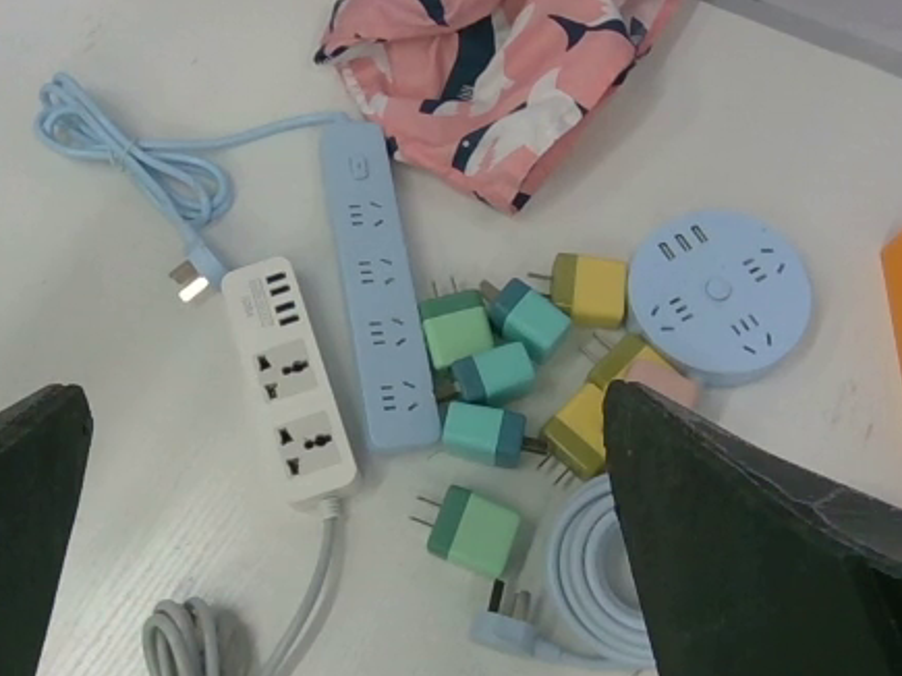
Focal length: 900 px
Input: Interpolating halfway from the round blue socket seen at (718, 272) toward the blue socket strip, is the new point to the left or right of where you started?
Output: left
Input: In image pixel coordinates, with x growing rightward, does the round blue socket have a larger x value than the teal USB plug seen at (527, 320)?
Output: yes
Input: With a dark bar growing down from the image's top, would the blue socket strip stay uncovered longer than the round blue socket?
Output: yes
